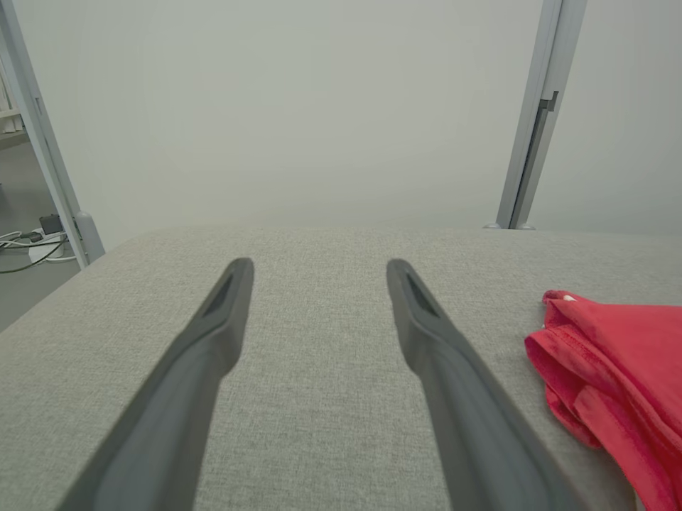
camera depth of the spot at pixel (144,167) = 78.0 cm
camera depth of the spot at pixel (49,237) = 122.7 cm
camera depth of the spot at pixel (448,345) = 7.3 cm
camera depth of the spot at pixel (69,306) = 33.2 cm
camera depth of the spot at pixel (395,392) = 23.2 cm
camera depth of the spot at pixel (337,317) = 29.8 cm
